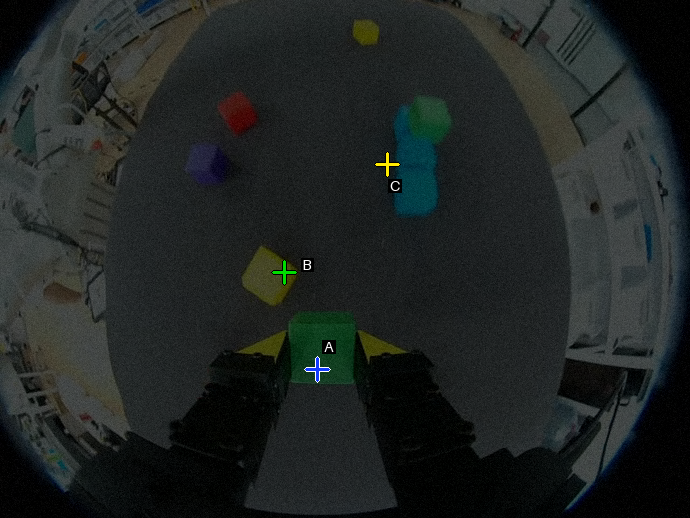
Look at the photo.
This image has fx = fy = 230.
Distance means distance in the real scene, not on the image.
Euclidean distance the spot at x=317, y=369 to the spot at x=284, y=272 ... 3.5 in
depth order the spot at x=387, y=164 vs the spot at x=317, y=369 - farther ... the spot at x=387, y=164
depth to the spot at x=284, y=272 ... 6.5 in
